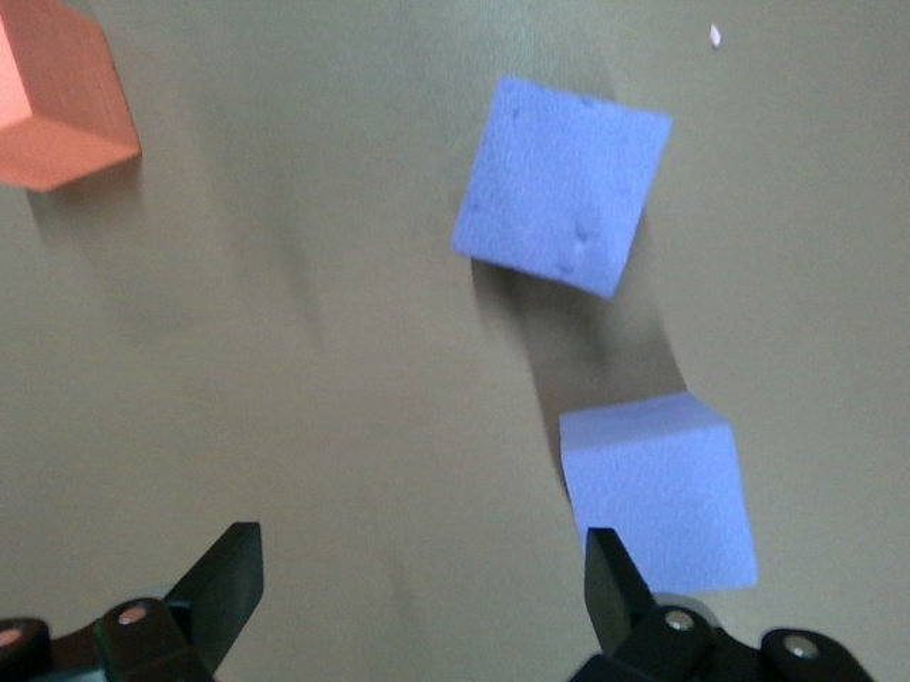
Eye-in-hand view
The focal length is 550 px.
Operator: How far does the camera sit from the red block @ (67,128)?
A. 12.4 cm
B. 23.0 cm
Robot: B
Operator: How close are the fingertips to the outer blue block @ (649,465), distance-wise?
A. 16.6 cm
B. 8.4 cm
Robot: B
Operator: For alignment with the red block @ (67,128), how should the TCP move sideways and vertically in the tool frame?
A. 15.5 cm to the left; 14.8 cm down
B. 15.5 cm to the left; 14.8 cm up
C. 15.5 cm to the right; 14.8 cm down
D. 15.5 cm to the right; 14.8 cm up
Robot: B
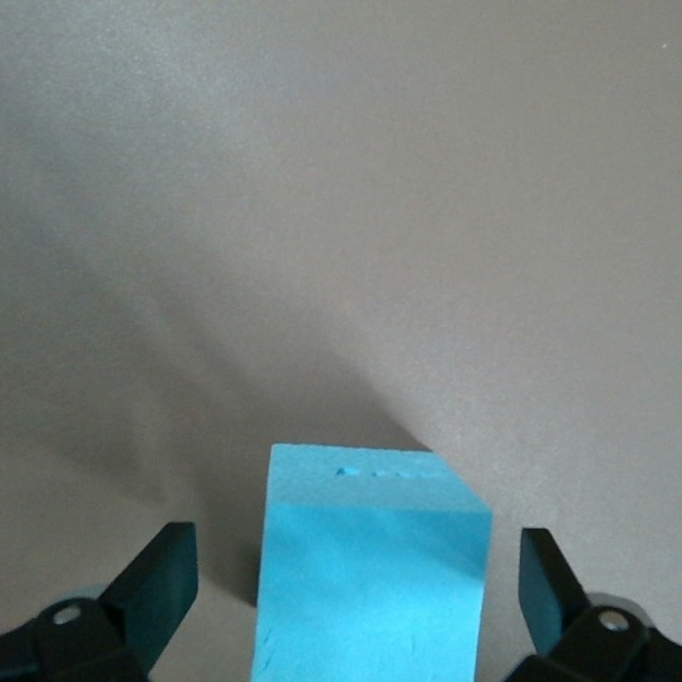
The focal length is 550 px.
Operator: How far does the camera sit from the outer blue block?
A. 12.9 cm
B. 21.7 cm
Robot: A
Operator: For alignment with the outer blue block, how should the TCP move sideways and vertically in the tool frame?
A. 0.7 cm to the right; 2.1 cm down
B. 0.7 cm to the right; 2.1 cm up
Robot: B
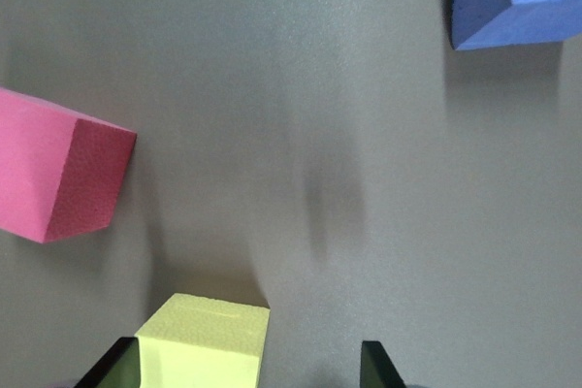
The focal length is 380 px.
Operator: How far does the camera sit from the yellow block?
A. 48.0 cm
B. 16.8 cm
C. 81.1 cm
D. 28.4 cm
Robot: B
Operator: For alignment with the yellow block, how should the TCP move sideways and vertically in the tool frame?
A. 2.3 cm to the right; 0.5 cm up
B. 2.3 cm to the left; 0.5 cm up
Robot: B
